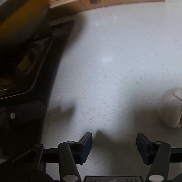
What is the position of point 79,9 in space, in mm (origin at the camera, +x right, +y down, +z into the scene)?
(-53, -301, 477)

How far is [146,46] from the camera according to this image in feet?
0.89

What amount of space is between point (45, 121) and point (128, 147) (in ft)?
0.45

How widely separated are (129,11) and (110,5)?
0.10m

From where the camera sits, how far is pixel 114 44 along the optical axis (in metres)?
0.30

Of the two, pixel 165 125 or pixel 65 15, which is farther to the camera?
pixel 65 15

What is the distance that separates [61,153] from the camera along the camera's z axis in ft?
0.26

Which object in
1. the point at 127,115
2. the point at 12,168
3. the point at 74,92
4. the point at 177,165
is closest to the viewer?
the point at 12,168

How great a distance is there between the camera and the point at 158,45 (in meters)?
0.26

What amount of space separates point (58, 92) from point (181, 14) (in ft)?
1.32

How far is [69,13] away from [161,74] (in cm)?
43.2

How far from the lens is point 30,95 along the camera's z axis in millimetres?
269

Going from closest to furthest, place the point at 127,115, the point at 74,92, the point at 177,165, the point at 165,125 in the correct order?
the point at 177,165, the point at 165,125, the point at 127,115, the point at 74,92

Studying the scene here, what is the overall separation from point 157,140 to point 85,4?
1.616 ft

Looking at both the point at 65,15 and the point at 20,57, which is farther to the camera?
the point at 65,15

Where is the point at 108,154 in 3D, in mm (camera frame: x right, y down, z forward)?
(20, 79, 167)

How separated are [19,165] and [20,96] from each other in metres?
0.24

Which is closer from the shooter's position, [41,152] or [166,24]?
[41,152]

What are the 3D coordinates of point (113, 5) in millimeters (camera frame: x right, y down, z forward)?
(67, -306, 455)

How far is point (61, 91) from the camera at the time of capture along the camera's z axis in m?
0.26

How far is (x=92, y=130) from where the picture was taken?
0.20m

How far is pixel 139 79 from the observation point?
0.733ft

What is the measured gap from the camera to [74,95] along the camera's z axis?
0.24 m
